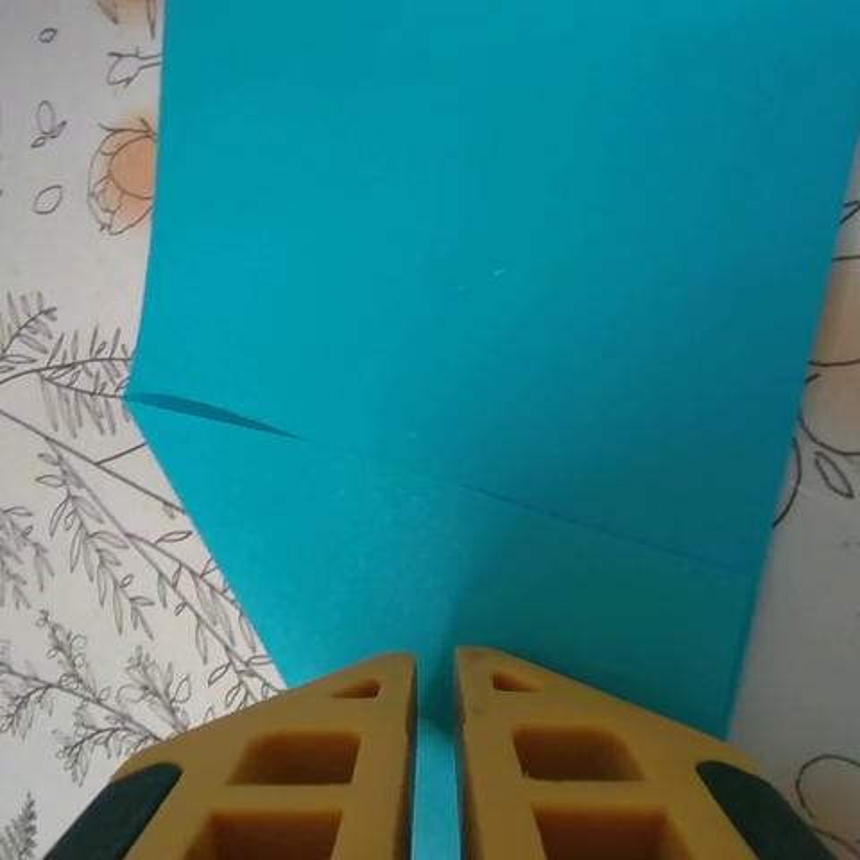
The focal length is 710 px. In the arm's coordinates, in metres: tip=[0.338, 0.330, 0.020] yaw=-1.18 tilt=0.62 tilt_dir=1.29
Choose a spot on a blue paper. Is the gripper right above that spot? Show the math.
Blue paper: at (491, 255)
Spot straight below the gripper: (448, 675)
Error right in the picture: about 0.008 m
Error up in the picture: about 0.055 m
Picture right, in the arm's axes = (cos(yaw), sin(yaw)) = (cos(-1.18), sin(-1.18)) = (0.381, -0.925)
Picture up, in the arm's axes = (-sin(yaw), cos(yaw)) = (0.925, 0.381)
Move = error right * picture right + error up * picture up = 0.008 * (0.381, -0.925) + 0.055 * (0.925, 0.381) = (0.054, 0.014) m
Target = tip + move = (0.338, 0.330) + (0.054, 0.014) = (0.392, 0.344) m
Length of the move = sqrt(0.054^2 + 0.014^2) = 0.056 m
Lined up (within 0.02 m)? 0.056 >= 0.02, so no
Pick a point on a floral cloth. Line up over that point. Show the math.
Floral cloth: at (54, 626)
Spot straight below the gripper: (448, 675)
Error right in the picture: about -0.088 m
Error up in the picture: about -0.008 m, ignoring height (the point only appears above the landing spot because of the viewpoint)
Picture right, in the arm's axes = (cos(yaw), sin(yaw)) = (cos(-1.18), sin(-1.18)) = (0.381, -0.925)
Picture up, in the arm's axes = (-sin(yaw), cos(yaw)) = (0.925, 0.381)
Move = error right * picture right + error up * picture up = -0.088 * (0.381, -0.925) + (-0.008) * (0.925, 0.381) = (-0.041, 0.078) m
Target = tip + move = (0.338, 0.330) + (-0.041, 0.078) = (0.297, 0.408) m
Length of the move = sqrt((-0.041)^2 + 0.078^2) = 0.088 m
Lined up before the move (within 0.02 m)? 0.088 >= 0.02, so no
